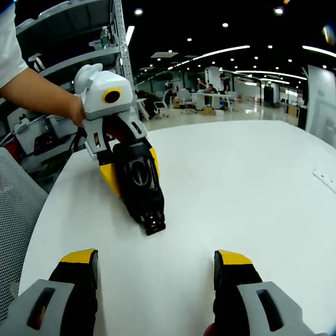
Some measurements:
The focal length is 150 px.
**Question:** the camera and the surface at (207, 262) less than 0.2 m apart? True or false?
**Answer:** true

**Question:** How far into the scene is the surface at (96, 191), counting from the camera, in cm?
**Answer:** 25.8 cm

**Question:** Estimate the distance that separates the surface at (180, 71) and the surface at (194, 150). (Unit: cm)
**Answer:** 588.7 cm

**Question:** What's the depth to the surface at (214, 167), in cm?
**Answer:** 29.8 cm

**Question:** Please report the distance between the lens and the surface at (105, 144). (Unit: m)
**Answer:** 0.218 m

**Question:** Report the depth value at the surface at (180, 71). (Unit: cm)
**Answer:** 491.5 cm

